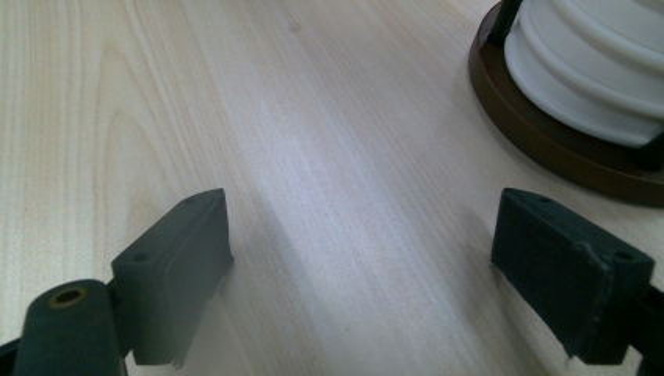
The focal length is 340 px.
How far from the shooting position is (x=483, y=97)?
0.13m

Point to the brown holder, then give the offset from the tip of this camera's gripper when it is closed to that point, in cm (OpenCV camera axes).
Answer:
[548, 157], offset (6.3, -1.6, -0.1)

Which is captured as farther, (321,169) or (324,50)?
(324,50)

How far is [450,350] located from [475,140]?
7.2 cm

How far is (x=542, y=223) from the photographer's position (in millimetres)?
70

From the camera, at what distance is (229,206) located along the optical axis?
111 mm

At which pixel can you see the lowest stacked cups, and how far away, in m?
[595,71], 0.095 m

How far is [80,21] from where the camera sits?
161 millimetres

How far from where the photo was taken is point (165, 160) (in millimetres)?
119

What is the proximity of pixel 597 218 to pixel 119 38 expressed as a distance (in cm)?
20.2

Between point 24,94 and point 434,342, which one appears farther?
point 24,94

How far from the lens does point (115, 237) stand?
0.346ft

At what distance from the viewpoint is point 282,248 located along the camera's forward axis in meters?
0.10

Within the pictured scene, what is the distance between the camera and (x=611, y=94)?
9.5cm

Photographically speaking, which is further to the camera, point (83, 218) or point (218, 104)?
point (218, 104)

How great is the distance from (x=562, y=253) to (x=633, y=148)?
0.219 ft

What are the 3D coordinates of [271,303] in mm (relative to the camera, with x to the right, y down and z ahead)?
(-17, 33, 96)

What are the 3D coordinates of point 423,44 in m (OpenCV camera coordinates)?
(0.040, -0.063, 0.149)

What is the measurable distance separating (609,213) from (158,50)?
183mm
